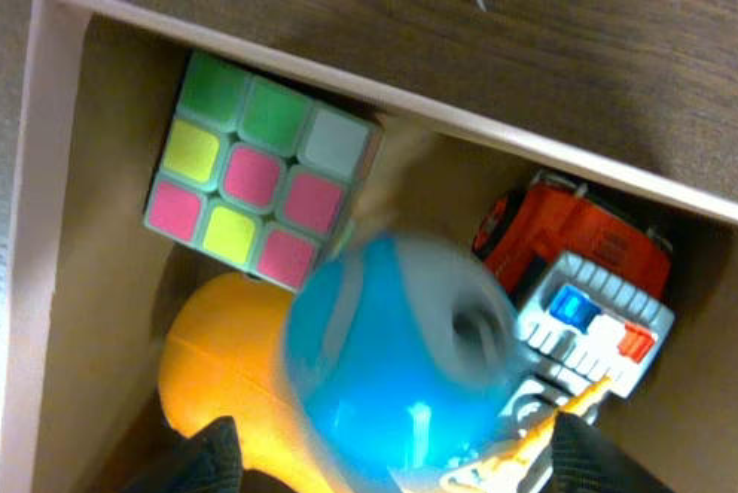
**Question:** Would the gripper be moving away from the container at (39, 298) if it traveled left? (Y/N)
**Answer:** N

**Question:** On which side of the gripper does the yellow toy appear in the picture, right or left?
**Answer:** Left

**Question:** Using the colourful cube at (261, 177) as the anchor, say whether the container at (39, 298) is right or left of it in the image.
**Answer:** Left

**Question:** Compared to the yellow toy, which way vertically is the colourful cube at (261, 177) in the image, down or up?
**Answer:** Up

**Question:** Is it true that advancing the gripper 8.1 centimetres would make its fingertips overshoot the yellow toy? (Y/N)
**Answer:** Y

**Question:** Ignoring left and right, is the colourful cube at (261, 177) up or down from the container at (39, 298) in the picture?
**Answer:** Up

